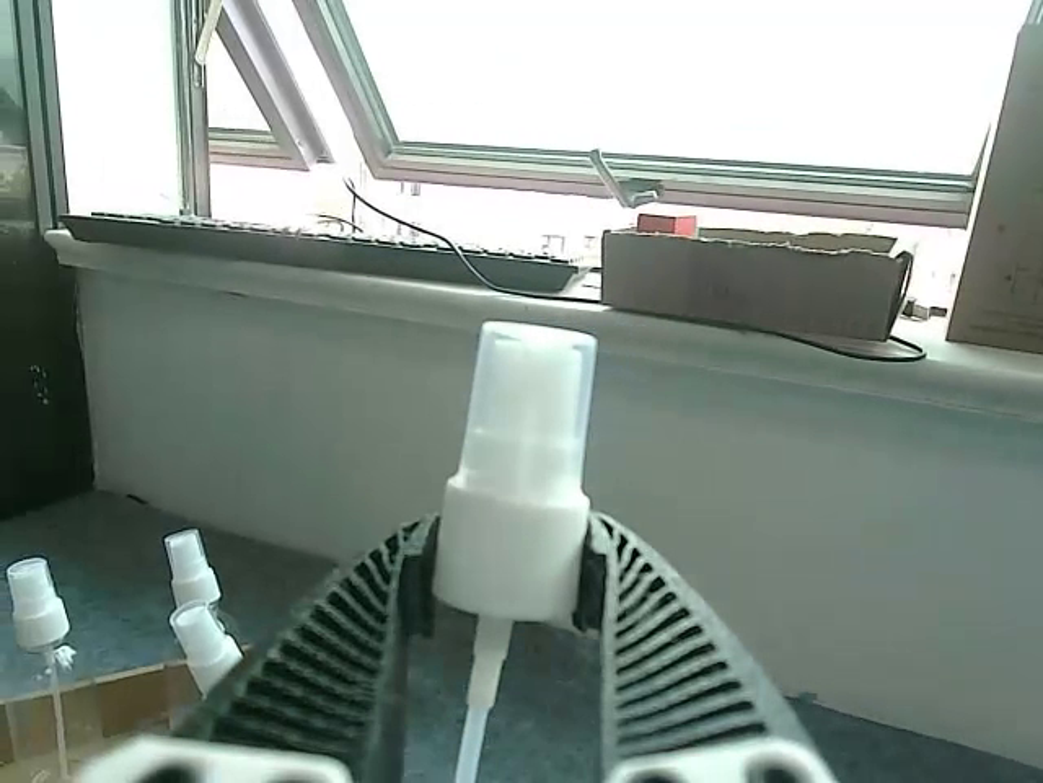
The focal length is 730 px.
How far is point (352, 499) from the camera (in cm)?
65.3
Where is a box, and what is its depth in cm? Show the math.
Pixel: (802, 284)
Edges: (604, 262), (902, 291)
Size in the image = √((902 − 604)² + (291 − 262)²) = 299 px
Real size ≈ 17.5 cm
Depth = focal length × real size / size in the image = 730 × 17.5 / 299 = 42.7 cm
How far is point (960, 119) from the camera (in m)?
0.726
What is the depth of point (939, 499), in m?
0.460
